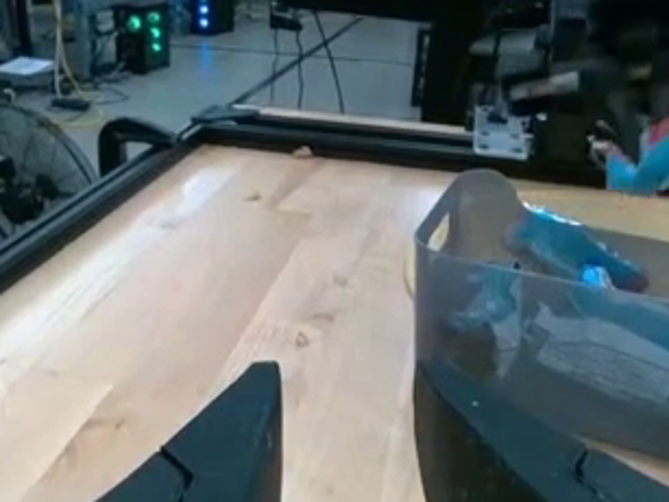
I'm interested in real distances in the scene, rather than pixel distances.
Between the point at x=51, y=49 and the point at x=147, y=75, how far is it?
65.1 cm

Please report how much more distance separates the camera from the point at x=51, y=49 than from the point at x=402, y=437.
419.7 cm

Compare the point at x=410, y=136 with the point at x=269, y=184: which one is closer to the camera?
the point at x=269, y=184

Which one is more distant from the lens: the point at x=31, y=44 or the point at x=210, y=280?
the point at x=31, y=44

Give the depth of the point at x=147, y=75 relative to the camera.
465.2 cm

